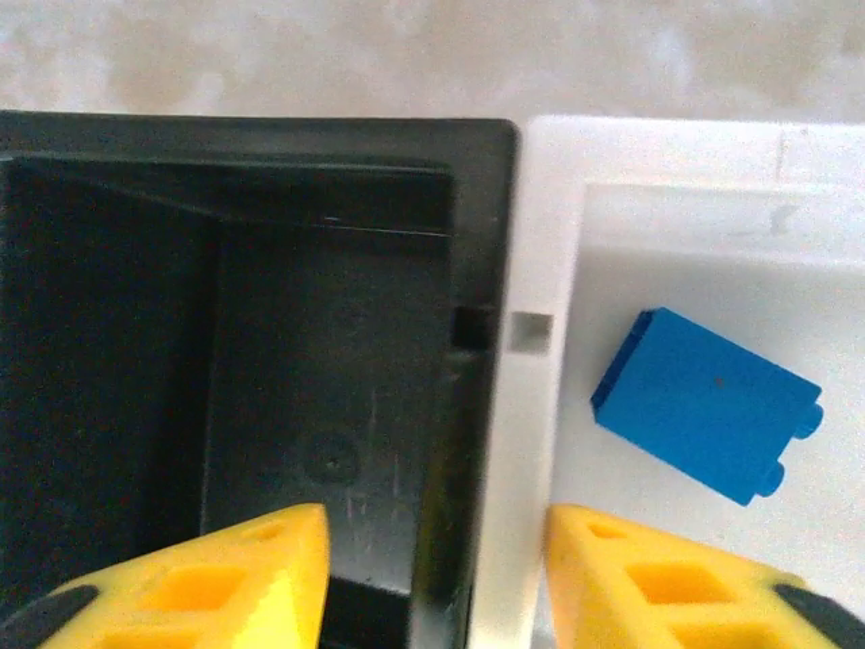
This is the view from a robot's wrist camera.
**Question:** From the camera's view, if the gripper moved a little rightward, would the space between it and the blue brick at (700, 402) get smaller or larger? Return JSON.
**Answer:** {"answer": "smaller"}

**Question:** Using clock directions with 12 straight ahead, is the blue brick at (700, 402) nearer 9 o'clock or 3 o'clock for someone in front of the camera facing it? Return JSON.
**Answer:** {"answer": "9 o'clock"}

